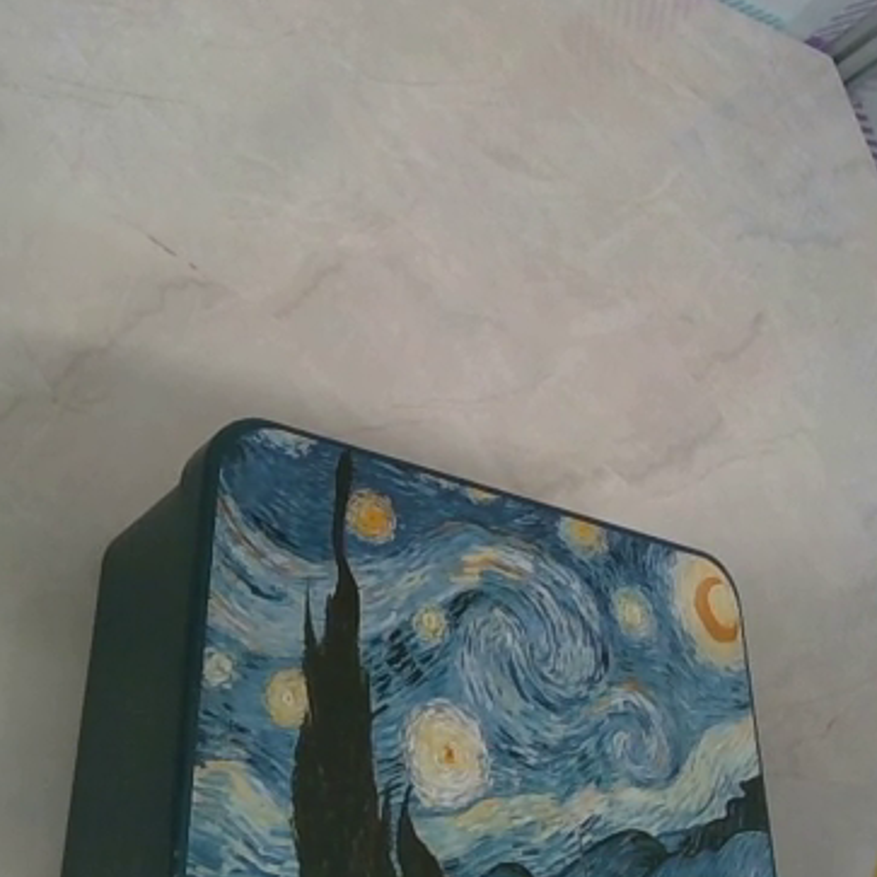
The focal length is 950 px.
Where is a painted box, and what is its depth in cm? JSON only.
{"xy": [419, 788], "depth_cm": 20.0}
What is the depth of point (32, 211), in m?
0.28
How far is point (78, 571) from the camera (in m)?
0.25
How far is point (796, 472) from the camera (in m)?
0.48
